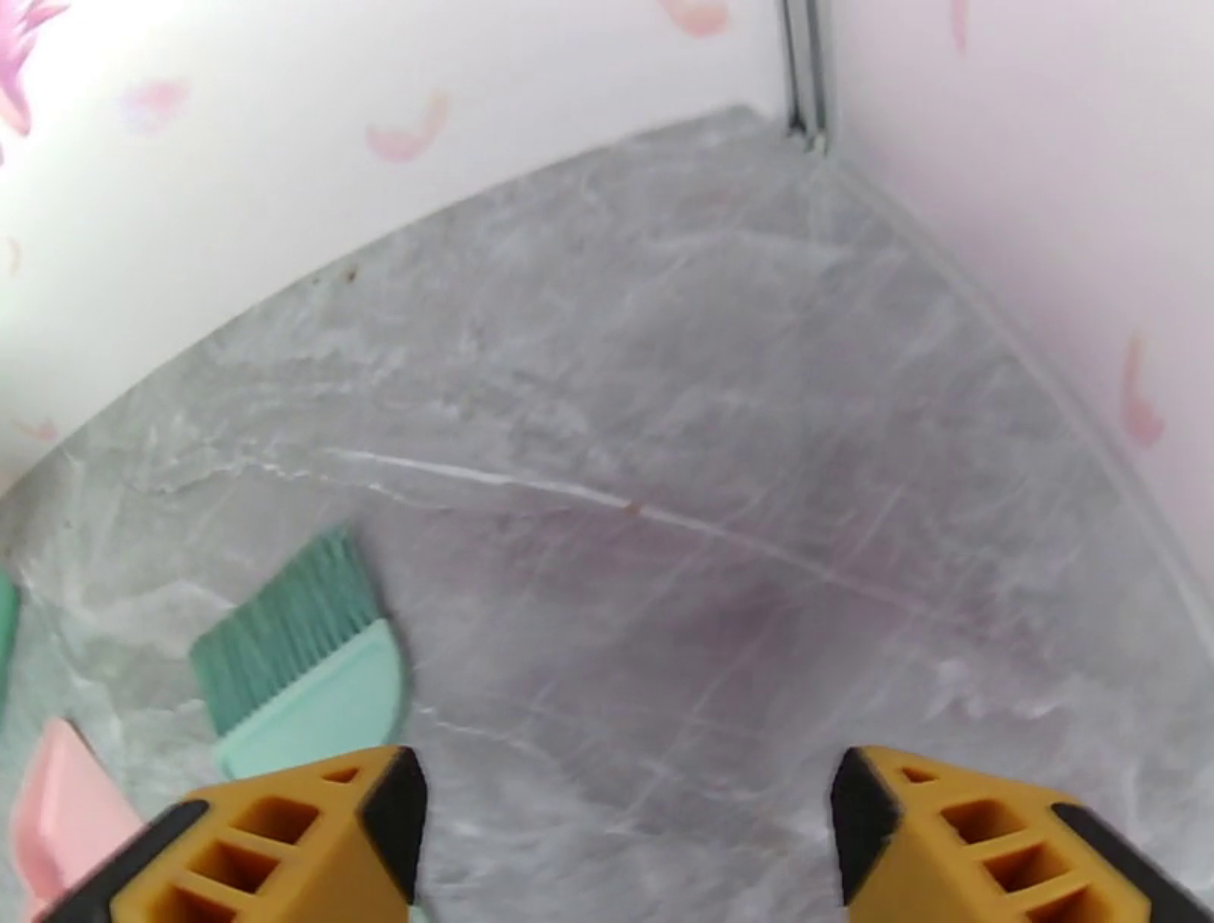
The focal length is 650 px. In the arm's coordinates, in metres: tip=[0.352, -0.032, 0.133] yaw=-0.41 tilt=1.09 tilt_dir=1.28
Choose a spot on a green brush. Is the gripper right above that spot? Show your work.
Green brush: at (301, 671)
Spot straight below the gripper: (713, 815)
Gap right in the image ≈ -0.182 m
Gap up in the image ≈ 0.056 m
Image right, in the arm's axes = (cos(yaw), sin(yaw)) = (cos(-0.41), sin(-0.41)) = (0.917, -0.399)
Image up, in the arm's axes = (-sin(yaw), cos(yaw)) = (0.399, 0.917)
Move = gap right × image right + gap up × image up = -0.182 × (0.917, -0.399) + 0.056 × (0.399, 0.917) = (-0.145, 0.124) m
New position = tip + move = (0.352, -0.032) + (-0.145, 0.124) = (0.207, 0.092) m
Length of the move = √((-0.145)² + 0.124²) = 0.191 m
Lined up (within 0.02 m)? 0.191 ≥ 0.02, so no
